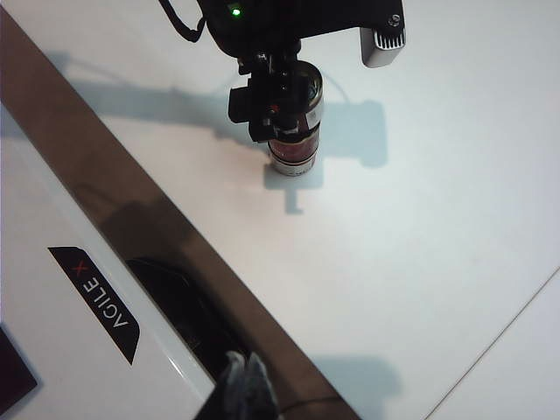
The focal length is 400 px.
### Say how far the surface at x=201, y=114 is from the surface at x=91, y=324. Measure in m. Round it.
approx. 0.25 m

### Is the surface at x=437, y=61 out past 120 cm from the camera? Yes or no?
no

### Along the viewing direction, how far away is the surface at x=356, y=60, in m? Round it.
approx. 0.49 m

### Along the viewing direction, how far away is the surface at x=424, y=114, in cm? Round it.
approx. 47 cm

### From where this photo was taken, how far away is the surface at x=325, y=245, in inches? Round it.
approx. 16 in

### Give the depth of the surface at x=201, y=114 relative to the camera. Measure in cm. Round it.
approx. 46 cm

